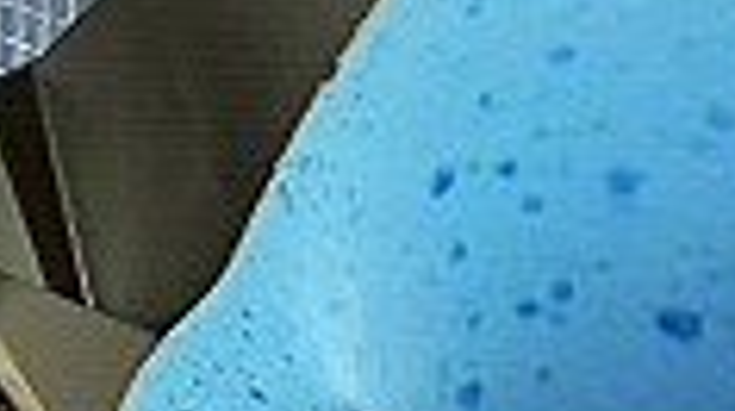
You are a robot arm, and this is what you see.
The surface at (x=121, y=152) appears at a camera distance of 36.7cm.
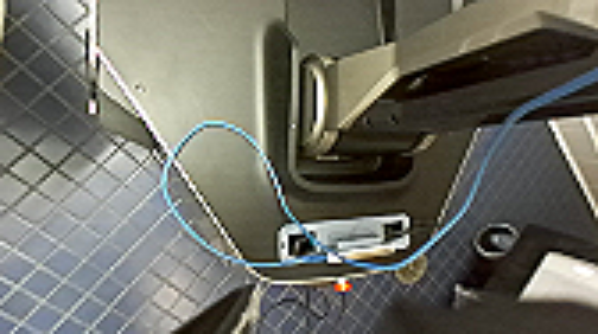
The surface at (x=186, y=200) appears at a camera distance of 67.3cm.
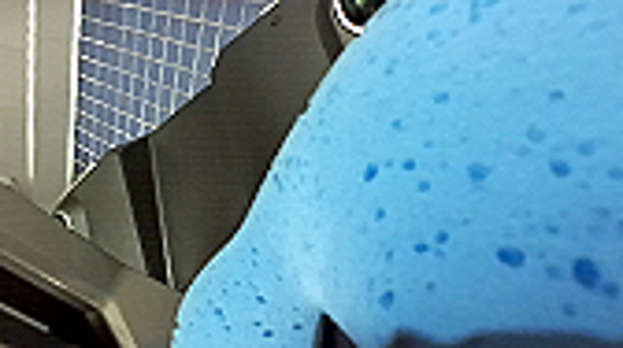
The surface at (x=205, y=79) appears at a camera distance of 65.9cm.
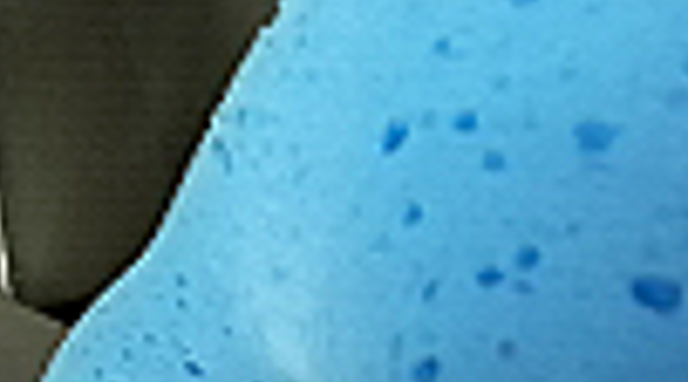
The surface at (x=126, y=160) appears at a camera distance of 32.8cm.
